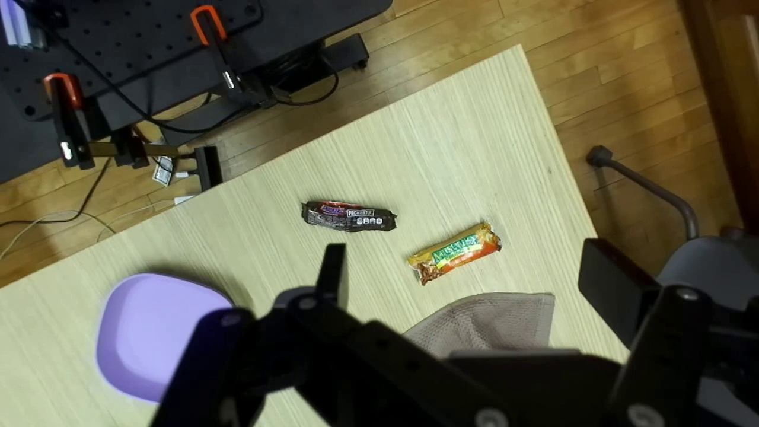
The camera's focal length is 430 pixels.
Q: How far is the dark brown snack bar at (349, 216) from me, looking through this camera? Round it.
A: Roughly 58cm.
Q: the Nature Valley bar at (456, 254) how wide
Round it.
A: Roughly 4cm.
Q: Is the light wood table at (450, 136) farther from the camera than the black perforated platform at (136, 42), or is it the other way around?
A: The light wood table.
Q: How far away does the Nature Valley bar at (456, 254) sit from the point where this was shot? Round it.
A: Roughly 59cm.
